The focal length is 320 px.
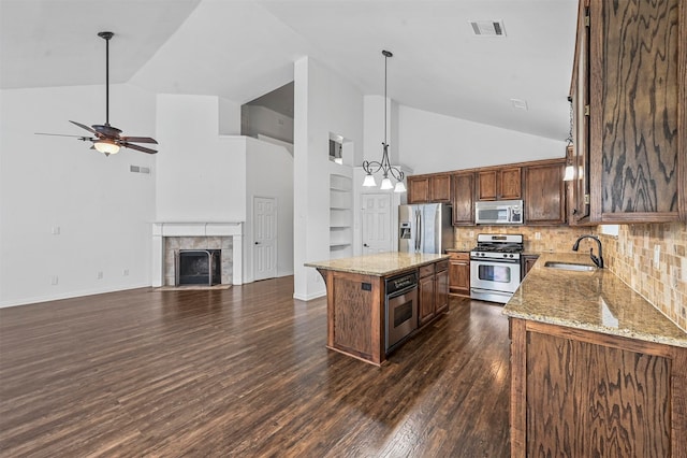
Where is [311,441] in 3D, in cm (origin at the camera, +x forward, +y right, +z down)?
(195, -19, 130)

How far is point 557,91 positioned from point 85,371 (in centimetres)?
543

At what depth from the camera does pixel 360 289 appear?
3.15 m

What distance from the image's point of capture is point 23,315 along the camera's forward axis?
4582 millimetres

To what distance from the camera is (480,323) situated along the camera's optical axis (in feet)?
14.0

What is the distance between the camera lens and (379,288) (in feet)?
9.86

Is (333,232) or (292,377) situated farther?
(333,232)

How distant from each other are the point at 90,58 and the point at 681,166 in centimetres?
653

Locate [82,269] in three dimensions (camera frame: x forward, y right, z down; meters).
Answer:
(5.76, -4.75, 0.73)

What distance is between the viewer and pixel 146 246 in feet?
21.6

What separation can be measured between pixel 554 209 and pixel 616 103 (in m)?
4.48

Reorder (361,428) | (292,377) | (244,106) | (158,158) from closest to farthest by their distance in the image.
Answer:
(361,428), (292,377), (158,158), (244,106)

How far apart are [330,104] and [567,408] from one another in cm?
573

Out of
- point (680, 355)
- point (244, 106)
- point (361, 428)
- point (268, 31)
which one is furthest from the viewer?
point (244, 106)

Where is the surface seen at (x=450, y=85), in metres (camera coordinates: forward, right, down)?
(4.48, 1.51, -2.03)

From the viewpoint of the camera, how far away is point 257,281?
7.39 metres

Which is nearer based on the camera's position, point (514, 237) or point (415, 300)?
point (415, 300)

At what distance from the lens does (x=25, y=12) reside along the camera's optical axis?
3248 mm

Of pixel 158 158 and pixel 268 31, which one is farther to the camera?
pixel 158 158

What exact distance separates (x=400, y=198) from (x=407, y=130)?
169cm

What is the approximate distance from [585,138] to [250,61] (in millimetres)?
5678

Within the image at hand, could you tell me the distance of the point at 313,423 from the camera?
6.98 feet

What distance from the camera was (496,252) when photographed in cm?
534
